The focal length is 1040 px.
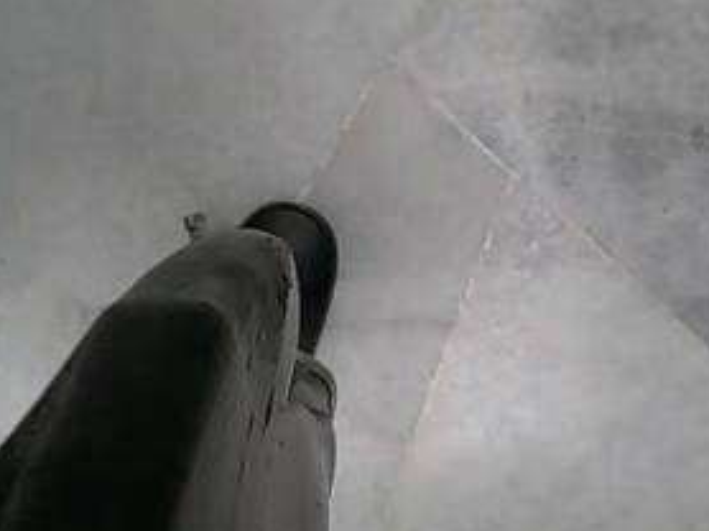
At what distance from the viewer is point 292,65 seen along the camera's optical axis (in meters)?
0.61

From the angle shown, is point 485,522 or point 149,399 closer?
point 149,399

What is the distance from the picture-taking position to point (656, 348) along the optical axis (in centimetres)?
64.0

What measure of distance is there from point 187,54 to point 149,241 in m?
0.12

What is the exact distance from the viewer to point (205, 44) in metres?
0.61

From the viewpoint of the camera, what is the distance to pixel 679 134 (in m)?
0.61

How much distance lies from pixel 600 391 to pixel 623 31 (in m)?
0.22

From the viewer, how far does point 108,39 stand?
613 millimetres

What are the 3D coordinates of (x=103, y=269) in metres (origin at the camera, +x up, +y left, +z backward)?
(-0.002, 0.155, -0.638)

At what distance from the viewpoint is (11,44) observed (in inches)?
24.19

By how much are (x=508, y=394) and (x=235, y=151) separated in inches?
8.91

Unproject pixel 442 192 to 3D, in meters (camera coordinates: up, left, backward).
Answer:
(0.044, -0.053, -0.621)

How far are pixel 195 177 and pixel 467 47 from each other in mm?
182

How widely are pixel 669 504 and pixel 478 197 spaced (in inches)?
9.19

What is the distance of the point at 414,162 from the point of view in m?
0.62

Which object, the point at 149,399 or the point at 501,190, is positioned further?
the point at 501,190

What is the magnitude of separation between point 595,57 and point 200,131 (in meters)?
0.24

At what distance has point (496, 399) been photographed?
0.65 m

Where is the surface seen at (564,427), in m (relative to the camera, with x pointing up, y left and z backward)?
(-0.102, -0.133, -0.650)

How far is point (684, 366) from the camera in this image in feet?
2.11

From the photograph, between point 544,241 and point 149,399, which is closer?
point 149,399
